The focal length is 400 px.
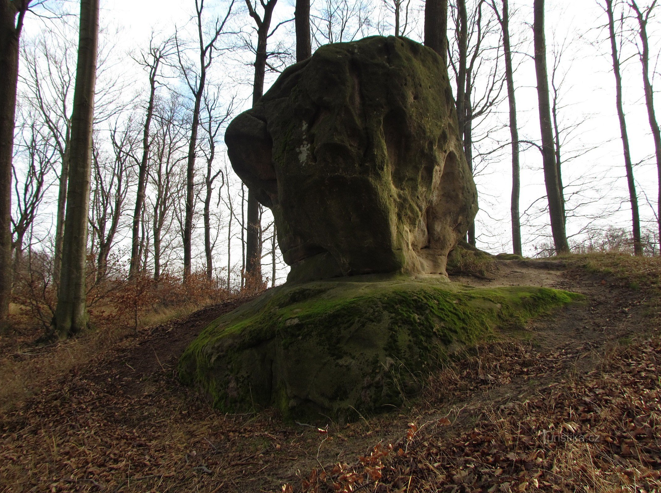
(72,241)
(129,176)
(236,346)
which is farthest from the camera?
(129,176)

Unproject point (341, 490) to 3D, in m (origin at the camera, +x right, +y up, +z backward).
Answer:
(0.06, -1.47, -2.42)

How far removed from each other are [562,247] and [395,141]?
7.67 meters

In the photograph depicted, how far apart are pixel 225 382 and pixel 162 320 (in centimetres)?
450

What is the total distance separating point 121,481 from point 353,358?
2305 mm

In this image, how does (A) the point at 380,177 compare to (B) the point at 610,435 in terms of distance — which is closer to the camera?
(B) the point at 610,435

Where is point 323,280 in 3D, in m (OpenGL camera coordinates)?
(-0.11, -0.50, -5.89)

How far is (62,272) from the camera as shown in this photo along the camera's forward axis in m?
7.38

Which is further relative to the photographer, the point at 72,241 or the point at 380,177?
the point at 72,241

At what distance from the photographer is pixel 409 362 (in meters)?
3.99

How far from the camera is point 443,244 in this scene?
696cm

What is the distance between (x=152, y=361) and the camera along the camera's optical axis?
638 centimetres

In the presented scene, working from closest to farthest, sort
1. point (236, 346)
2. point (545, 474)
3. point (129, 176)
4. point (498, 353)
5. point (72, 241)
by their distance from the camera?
point (545, 474) → point (498, 353) → point (236, 346) → point (72, 241) → point (129, 176)

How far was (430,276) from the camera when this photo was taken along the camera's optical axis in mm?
6077

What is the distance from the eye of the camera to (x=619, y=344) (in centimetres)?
385

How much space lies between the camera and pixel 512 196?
1475 cm

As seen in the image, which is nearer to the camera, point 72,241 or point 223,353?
point 223,353

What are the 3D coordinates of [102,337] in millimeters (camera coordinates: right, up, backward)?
(-4163, -1667, -7303)

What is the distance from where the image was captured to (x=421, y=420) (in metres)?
3.28

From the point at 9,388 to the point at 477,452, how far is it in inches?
228

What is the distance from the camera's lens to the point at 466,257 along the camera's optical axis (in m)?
7.62

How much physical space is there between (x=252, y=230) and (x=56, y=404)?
8445 mm

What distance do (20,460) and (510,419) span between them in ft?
14.3
